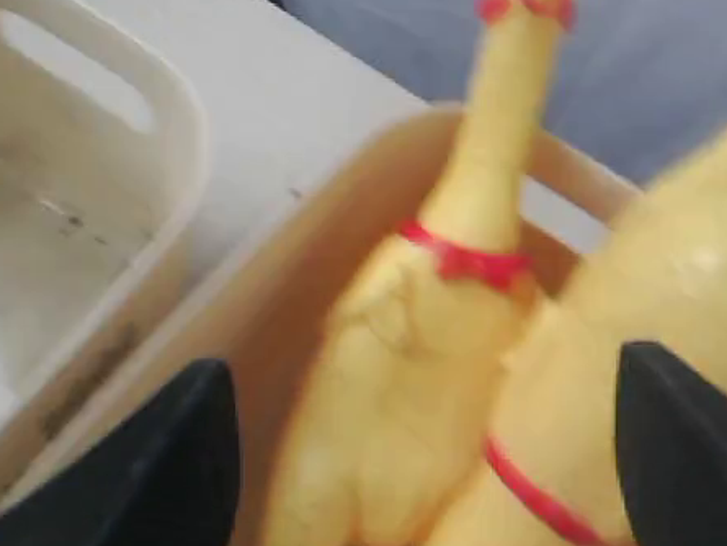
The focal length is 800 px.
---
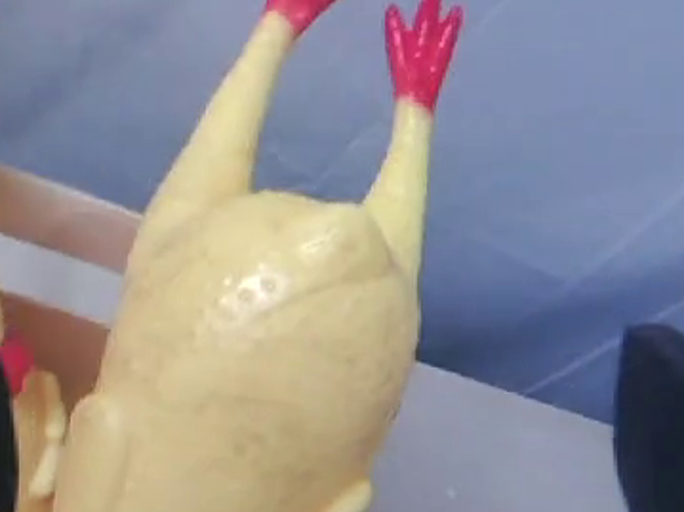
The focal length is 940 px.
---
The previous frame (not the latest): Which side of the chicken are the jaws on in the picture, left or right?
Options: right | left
left
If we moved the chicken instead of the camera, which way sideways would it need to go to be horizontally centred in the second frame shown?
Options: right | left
right
